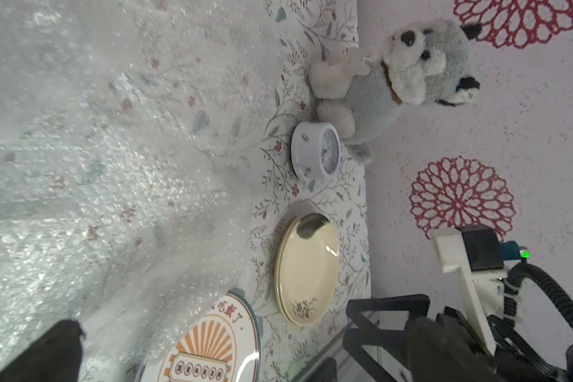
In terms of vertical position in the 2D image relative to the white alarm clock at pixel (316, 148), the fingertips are further down.
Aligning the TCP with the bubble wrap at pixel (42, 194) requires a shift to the left.
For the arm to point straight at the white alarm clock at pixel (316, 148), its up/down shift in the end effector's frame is 5.6 in down.
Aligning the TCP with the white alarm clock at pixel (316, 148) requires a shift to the right.
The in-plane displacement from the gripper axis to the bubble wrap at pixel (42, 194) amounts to 6.2 in left and 2.4 in down.
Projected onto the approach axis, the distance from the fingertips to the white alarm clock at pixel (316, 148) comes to 14.7 in.
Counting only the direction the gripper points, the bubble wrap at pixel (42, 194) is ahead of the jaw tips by 6.0 in.
